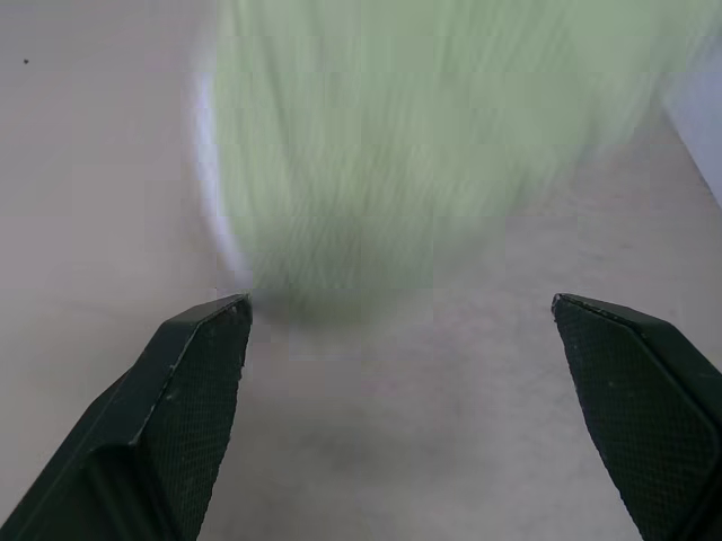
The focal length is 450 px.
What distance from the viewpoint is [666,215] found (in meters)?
0.227

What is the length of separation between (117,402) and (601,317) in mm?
84

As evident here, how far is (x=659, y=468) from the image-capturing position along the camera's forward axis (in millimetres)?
68

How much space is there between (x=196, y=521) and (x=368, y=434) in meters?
0.084

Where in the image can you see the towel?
(428, 135)

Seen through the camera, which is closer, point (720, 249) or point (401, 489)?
point (401, 489)

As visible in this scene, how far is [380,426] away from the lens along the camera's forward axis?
0.492 ft

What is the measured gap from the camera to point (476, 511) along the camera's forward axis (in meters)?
0.136

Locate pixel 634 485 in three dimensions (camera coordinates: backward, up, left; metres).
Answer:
(-0.074, -0.036, -0.046)

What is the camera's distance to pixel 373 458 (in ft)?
0.469

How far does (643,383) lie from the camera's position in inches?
2.78

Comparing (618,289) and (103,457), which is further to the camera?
(618,289)

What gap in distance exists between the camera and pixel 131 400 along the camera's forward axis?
0.061 meters

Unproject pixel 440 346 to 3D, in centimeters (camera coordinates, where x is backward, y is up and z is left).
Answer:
(-17.2, -2.9, -3.1)

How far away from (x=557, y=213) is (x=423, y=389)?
12.1 centimetres

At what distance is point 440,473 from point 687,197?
0.205 meters

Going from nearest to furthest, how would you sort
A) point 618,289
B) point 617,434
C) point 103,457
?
point 103,457 → point 617,434 → point 618,289

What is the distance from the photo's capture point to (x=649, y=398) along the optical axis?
0.069 m
